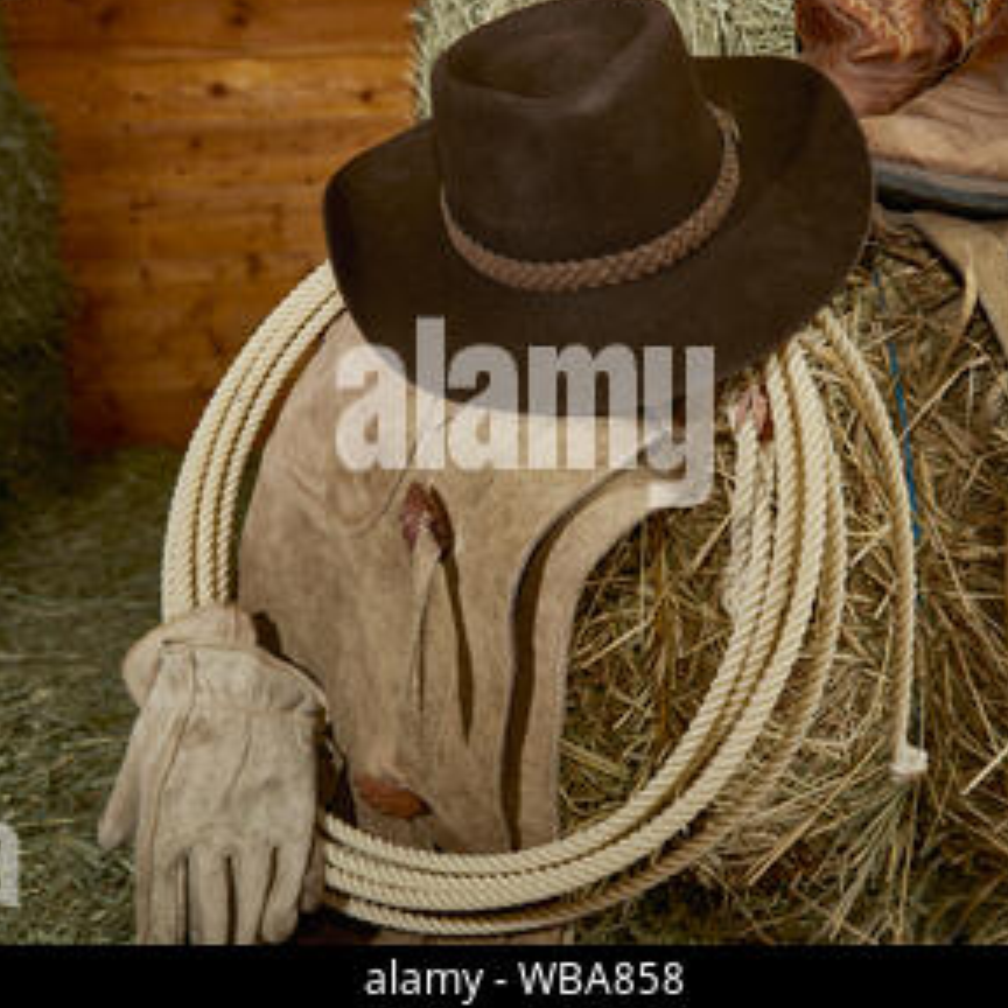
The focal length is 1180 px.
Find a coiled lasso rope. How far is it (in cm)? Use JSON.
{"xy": [733, 701], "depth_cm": 74.4}
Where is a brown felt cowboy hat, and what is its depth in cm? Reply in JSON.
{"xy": [607, 190], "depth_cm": 69.6}
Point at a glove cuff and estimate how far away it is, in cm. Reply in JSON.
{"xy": [222, 673], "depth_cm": 75.5}
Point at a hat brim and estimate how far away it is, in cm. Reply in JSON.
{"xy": [663, 306], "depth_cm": 71.1}
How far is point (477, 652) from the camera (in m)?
0.774
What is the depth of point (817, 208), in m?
0.740
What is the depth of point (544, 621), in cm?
75.8
